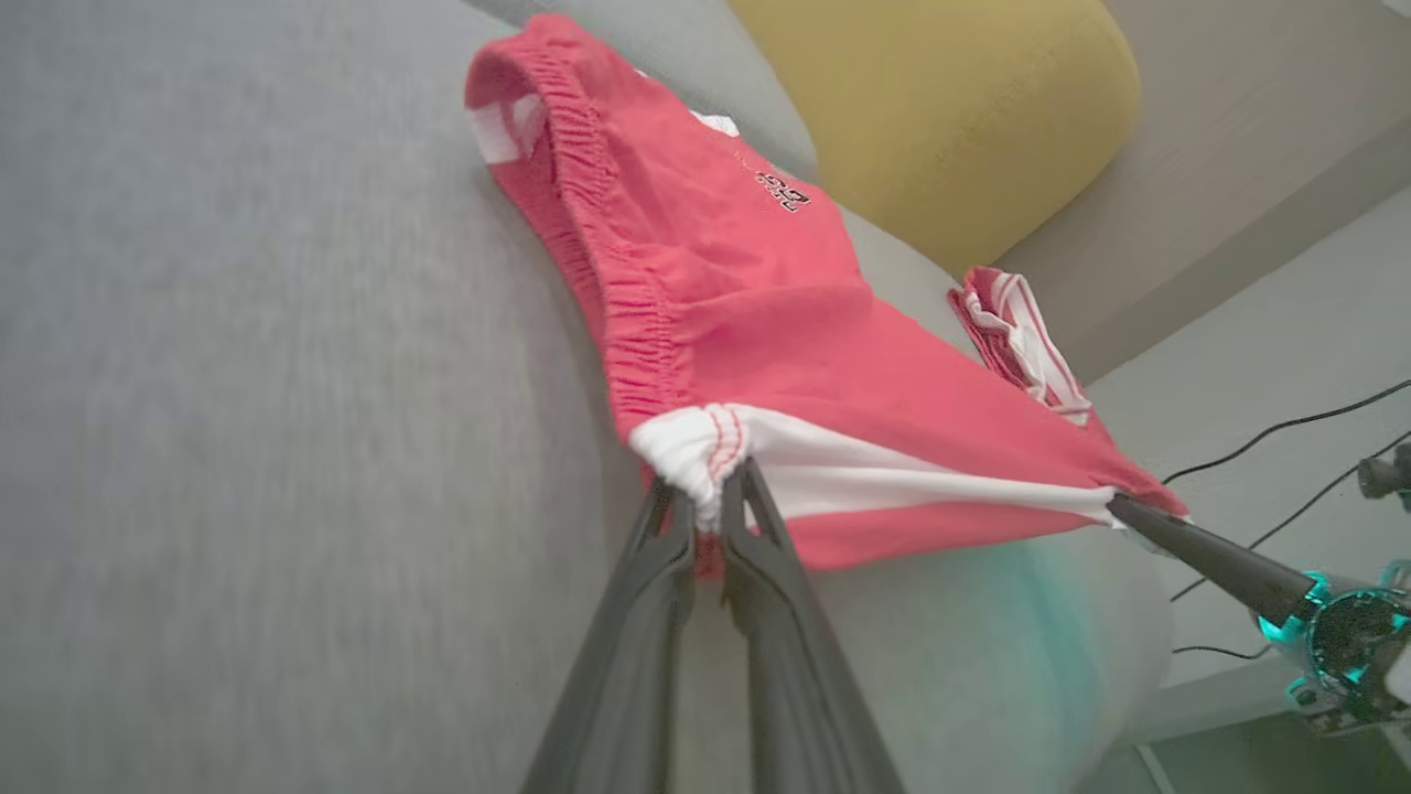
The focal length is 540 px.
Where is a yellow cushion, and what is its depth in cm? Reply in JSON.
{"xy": [967, 97], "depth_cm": 65.2}
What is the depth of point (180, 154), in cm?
13.0
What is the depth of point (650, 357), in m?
0.15
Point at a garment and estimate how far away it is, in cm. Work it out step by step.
Pixel: (766, 365)
Edges: (468, 106), (974, 544)
Size in pixels = sqrt((974 - 468)^2 + (544 - 106)^2) = 669 px
Actual size: about 24.1 cm
Depth = focal length * actual size / size in pixels = 540 * 24.1 / 669 = 19.5 cm
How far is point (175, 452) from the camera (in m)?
0.10
